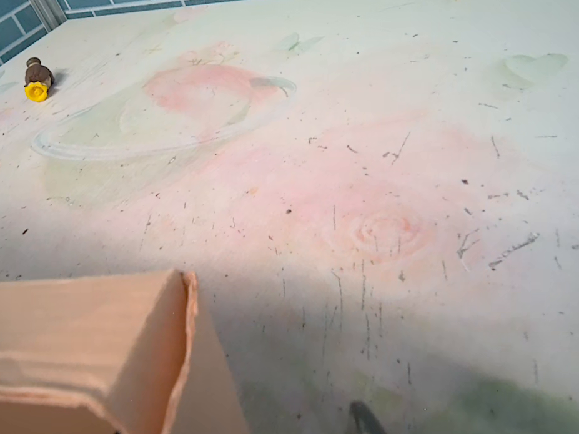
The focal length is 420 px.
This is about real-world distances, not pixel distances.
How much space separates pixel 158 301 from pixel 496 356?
0.465 ft

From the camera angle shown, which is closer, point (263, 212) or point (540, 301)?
point (540, 301)

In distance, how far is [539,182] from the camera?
0.742ft

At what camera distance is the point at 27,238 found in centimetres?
29.5

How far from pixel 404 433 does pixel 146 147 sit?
268mm

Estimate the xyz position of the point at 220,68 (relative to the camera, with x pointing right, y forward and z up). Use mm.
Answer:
(-69, 405, 138)

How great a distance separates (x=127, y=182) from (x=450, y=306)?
0.772 feet

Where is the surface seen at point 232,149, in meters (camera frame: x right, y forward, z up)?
(-0.043, 0.307, 0.047)

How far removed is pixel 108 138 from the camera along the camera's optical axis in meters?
0.37

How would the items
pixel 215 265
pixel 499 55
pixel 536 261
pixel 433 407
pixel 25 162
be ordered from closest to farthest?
pixel 433 407 < pixel 536 261 < pixel 215 265 < pixel 499 55 < pixel 25 162

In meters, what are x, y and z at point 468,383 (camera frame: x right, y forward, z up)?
(0.065, 0.171, -0.057)

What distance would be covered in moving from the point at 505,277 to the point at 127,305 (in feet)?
0.55

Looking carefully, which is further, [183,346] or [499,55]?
[499,55]

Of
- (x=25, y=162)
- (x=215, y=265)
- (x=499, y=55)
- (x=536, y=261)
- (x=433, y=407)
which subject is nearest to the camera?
(x=433, y=407)

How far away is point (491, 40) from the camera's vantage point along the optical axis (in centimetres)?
32.1

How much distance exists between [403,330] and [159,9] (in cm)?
59.9

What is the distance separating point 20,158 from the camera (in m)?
0.38

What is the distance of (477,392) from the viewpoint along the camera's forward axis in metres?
0.17

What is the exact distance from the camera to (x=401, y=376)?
7.00 inches

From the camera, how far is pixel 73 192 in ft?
1.05

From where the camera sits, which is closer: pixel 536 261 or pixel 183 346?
pixel 183 346

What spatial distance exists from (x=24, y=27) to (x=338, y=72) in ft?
2.14

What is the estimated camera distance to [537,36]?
1.020 feet
